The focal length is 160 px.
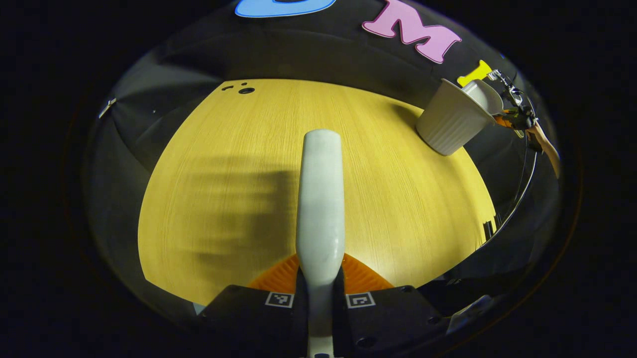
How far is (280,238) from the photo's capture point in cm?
20.9

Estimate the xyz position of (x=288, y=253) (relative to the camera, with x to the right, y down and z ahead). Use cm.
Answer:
(-4.1, 11.3, 19.9)

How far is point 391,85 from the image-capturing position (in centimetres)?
49.2

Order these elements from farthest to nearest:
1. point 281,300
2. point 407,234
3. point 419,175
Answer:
point 419,175
point 407,234
point 281,300

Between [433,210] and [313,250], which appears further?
[433,210]

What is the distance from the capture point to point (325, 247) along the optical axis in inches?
3.83

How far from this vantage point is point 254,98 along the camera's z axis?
1.246 feet

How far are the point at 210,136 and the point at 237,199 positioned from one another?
0.193m

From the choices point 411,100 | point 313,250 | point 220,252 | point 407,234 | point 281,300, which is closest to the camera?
point 281,300

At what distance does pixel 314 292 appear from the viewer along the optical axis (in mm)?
85

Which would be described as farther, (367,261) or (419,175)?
(419,175)

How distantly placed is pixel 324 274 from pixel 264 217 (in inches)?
6.14

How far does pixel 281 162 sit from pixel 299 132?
3.94 inches

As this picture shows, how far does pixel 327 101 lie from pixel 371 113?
142mm

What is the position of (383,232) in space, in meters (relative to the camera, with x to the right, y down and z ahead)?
(0.111, 0.098, 0.241)

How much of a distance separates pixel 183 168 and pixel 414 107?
900 millimetres

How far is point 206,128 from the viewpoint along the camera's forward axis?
292 mm

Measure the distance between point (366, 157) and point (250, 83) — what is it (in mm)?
506

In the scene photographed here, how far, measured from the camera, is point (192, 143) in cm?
26.4

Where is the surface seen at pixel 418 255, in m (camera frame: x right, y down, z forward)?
(0.187, 0.156, 0.224)

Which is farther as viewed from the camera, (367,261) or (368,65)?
(368,65)

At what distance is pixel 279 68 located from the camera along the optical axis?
1.402 feet

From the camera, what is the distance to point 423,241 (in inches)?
9.51
